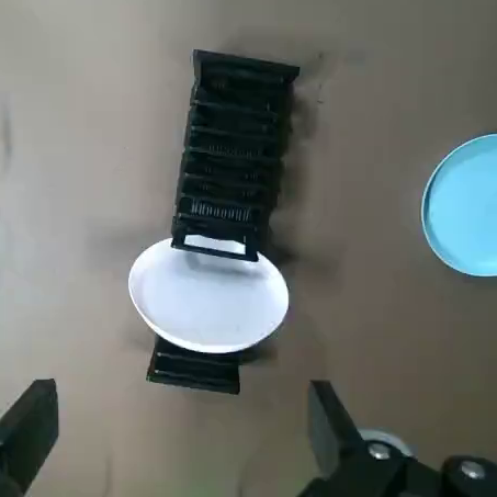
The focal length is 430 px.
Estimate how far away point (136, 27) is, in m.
0.53
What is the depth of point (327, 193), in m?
0.56
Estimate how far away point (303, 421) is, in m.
0.62
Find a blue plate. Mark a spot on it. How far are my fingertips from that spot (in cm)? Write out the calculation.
Where the fingertips would meet: pixel (185, 384), depth ≈ 15.6 cm
Blue plate: pixel (490, 194), depth ≈ 55.4 cm
Ahead = object depth - fingertip depth = 55.4 - 15.6 = 39.8 cm
Right of the fingertips ≈ 38.0 cm
Down from the fingertips ≈ -10.8 cm
Total distance = sqrt(ahead^2 + right^2 + down^2) = sqrt(39.8^2 + 38.0^2 + (-10.8)^2) = 56.1 cm
